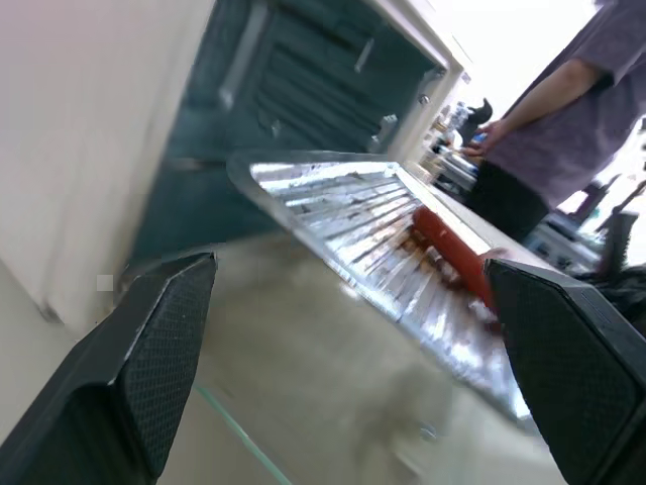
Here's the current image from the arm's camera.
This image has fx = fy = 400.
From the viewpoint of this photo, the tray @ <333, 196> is 0.25m away.
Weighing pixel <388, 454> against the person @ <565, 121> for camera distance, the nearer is pixel <388, 454>.
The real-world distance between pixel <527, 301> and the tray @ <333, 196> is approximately 0.18m.
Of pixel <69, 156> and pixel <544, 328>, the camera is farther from pixel <69, 156>.
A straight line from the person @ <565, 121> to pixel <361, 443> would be 1.03m long.
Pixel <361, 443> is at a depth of 0.22m.
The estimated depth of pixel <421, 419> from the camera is 0.26m.
